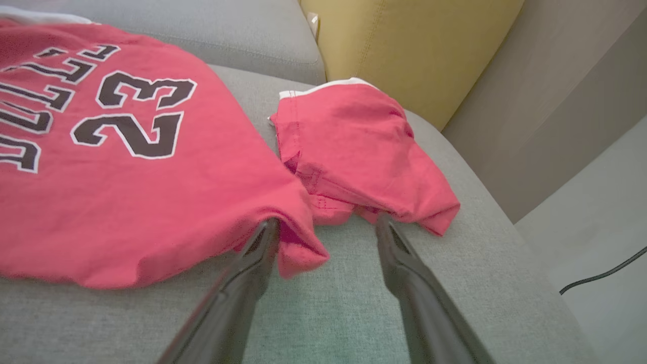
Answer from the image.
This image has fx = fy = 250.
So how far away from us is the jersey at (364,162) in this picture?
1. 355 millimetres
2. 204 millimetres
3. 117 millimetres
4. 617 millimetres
2
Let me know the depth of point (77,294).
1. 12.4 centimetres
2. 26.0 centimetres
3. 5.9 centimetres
1
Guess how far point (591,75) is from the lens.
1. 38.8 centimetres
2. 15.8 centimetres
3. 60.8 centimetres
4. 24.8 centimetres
1
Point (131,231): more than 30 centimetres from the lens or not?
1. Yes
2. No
2
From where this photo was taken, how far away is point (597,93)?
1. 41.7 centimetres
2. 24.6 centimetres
1
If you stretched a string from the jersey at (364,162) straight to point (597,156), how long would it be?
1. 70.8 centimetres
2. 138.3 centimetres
1
